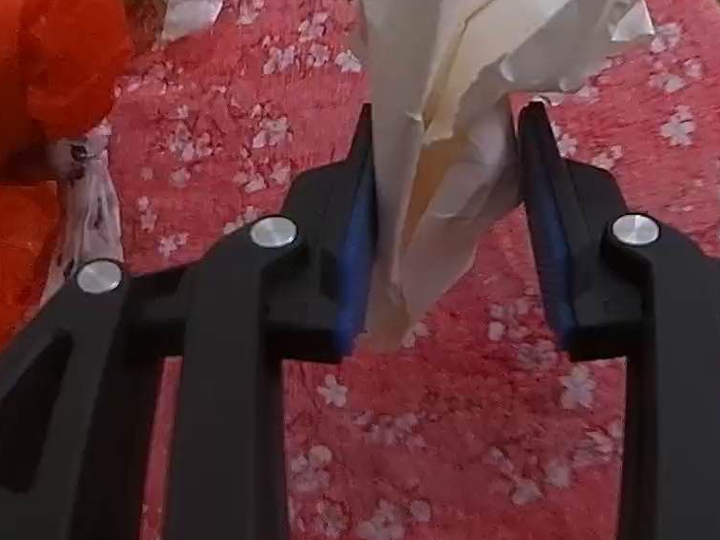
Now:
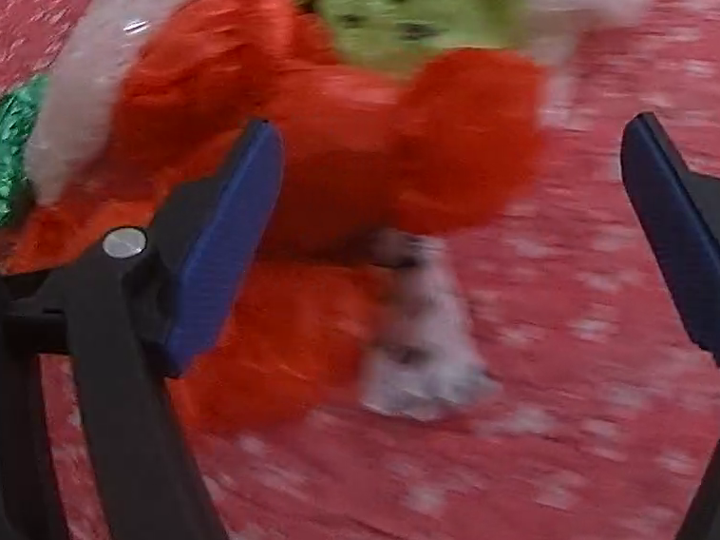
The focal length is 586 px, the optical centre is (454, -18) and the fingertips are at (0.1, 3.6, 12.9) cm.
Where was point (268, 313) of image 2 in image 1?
out of view
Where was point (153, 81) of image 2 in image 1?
out of view
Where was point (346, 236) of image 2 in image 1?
[9, 149]
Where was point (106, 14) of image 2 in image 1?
out of view
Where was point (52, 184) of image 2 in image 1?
out of view
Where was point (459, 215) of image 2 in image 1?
[70, 107]
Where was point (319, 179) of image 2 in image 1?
out of view
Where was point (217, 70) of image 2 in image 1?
out of view
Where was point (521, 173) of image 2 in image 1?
[120, 61]
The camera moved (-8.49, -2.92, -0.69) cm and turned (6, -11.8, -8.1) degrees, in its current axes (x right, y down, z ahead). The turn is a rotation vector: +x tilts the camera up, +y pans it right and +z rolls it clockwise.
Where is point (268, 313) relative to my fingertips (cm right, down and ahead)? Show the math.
Same point in image 1: out of view, so can't triangulate
Estimated depth ≈ 16.0 cm
Right of the camera ≈ -6.0 cm
Down from the camera ≈ 10.7 cm
Offset = (right, down, depth) - fingertips = (-6.0, 10.7, 16.0) - (0.1, 3.6, 12.9) = (-6.1, 7.1, 3.1) cm
Is that point where the fingertips would close? no
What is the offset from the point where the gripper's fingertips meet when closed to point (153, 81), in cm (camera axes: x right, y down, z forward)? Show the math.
Same point in image 1: out of view, so can't triangulate
Estimated depth ≈ 21.0 cm
Right of the camera ≈ -12.1 cm
Down from the camera ≈ 4.0 cm
Offset = (right, down, depth) - fingertips = (-12.1, 4.0, 21.0) - (0.1, 3.6, 12.9) = (-12.2, 0.4, 8.1) cm
Is that point where the fingertips would close? no
